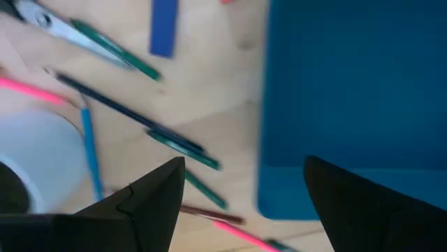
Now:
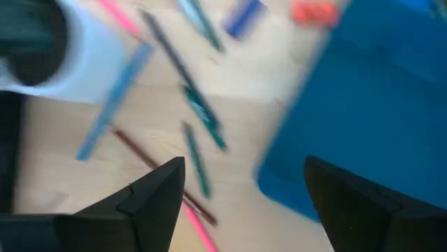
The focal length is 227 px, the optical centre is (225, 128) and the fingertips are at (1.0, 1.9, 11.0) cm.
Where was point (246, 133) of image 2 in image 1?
[232, 143]
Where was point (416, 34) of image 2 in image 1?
out of view
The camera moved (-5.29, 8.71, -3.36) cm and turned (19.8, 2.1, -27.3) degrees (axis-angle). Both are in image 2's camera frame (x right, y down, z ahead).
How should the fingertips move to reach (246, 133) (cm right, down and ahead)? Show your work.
In image 1: (232, 143)
Lens distortion: small
Without the rotation = (232, 143) rotated by (-19.8, -2.1, 27.3) degrees = (196, 224)
Disparity in y = 224 − 133 = 91 px
Pixels from centre = 224 − 128 = 96 px
Depth = (focal length × move down − pixels from centre × move ahead) ÷ disparity = (227 × 8.71 − 96 × (-3.36)) ÷ 91 = (1977.17 − (-322.56)) ÷ 91 = 2299.73 ÷ 91 = 25.3 cm
Right of the camera = (x − centre x) × depth ÷ focal length = (246 − 225) × 25.3 ÷ 227 = 2.3 cm
Down from the camera = (y − centre y) × depth ÷ focal length = (133 − 128) × 25.3 ÷ 227 = 0.6 cm
From the fingertips = (right, down, depth) − fingertips = (2.3, 0.6, 25.3) − (1.0, 1.9, 11.0) = (1.3, -1.3, 14.3) cm
Between the fingers? no
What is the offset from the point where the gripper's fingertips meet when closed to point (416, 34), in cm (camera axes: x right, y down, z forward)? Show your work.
In image 1: out of view, so can't triangulate
Depth by eye ≈ 23.0 cm
Right of the camera ≈ 19.6 cm
Down from the camera ≈ -9.6 cm
From the fingertips = (right, down, depth) − fingertips = (19.6, -9.6, 23.0) − (1.0, 1.9, 11.0) = (18.6, -11.5, 12.0) cm
Between the fingers? no
